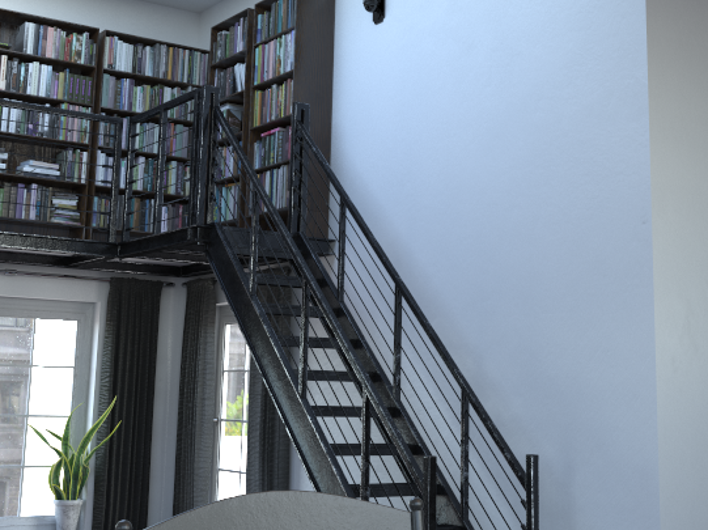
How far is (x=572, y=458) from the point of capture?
5341 mm

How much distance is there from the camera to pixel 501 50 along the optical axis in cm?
596

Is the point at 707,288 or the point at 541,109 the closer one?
the point at 707,288

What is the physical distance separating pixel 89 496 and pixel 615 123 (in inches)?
192

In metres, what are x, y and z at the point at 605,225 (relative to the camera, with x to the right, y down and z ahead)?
(1.14, -0.18, 5.27)

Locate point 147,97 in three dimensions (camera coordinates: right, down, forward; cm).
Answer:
(-153, -124, 849)

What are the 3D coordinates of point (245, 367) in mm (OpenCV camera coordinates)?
(-758, 705, 8216)

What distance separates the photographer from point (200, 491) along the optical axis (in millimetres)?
8134

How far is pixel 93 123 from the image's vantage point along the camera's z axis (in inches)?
327

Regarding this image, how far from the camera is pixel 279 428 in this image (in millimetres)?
7339

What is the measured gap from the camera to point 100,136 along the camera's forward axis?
325 inches

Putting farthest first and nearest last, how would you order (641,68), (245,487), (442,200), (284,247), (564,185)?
1. (245,487)
2. (284,247)
3. (442,200)
4. (564,185)
5. (641,68)

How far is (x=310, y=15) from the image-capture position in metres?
7.26

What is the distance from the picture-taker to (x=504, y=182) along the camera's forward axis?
5.87 metres

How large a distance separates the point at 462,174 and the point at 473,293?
25.3 inches

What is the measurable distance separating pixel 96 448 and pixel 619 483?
4302 mm

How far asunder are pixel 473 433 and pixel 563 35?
6.67 feet

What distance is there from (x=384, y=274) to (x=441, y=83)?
1.15m

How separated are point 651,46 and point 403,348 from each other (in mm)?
2230

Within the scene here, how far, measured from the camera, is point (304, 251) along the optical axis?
22.5 ft

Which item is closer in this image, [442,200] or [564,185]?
[564,185]

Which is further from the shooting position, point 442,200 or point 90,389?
point 90,389

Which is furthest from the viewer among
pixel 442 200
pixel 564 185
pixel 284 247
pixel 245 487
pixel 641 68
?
pixel 245 487
